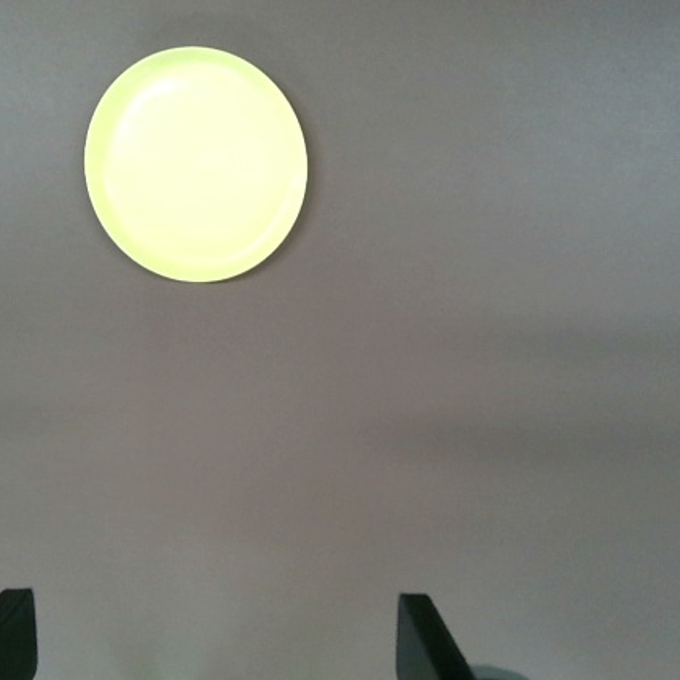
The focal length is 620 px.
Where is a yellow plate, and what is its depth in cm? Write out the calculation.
Pixel: (198, 166)
Edge pixels: (195, 48), (195, 281)
Size in the image = 281 − 48 = 233 px
Actual size ≈ 18.5 cm
Depth = focal length × actual size / size in the image = 620 × 18.5 / 233 = 49.2 cm
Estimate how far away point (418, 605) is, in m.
0.136
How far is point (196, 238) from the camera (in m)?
0.539
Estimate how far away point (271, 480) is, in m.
0.613
